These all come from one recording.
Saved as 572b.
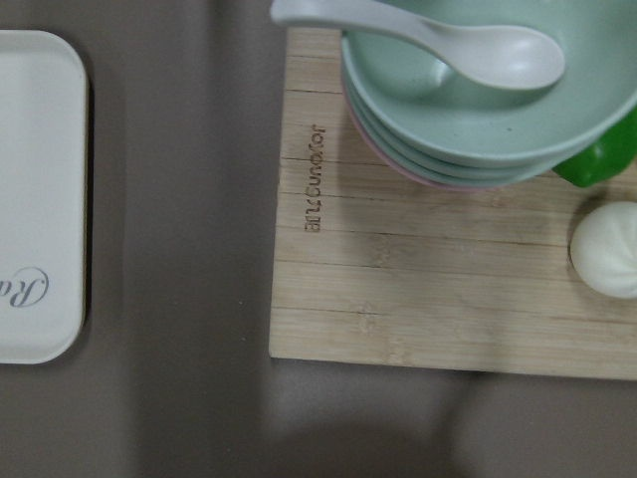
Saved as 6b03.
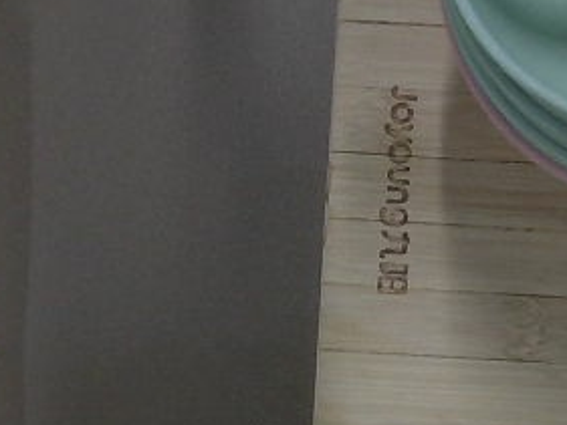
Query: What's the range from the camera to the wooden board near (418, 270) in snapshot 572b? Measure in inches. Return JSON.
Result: {"result_in": 11.6}
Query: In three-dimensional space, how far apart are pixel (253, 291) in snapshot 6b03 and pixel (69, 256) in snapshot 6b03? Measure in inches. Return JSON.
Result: {"result_in": 2.6}
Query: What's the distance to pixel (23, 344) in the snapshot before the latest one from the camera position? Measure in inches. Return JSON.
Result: {"result_in": 12.0}
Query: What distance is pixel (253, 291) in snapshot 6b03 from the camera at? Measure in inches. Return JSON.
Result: {"result_in": 13.2}
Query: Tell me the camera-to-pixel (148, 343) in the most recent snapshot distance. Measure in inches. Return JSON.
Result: {"result_in": 13.3}
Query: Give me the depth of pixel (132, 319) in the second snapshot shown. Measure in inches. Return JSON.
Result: {"result_in": 13.4}
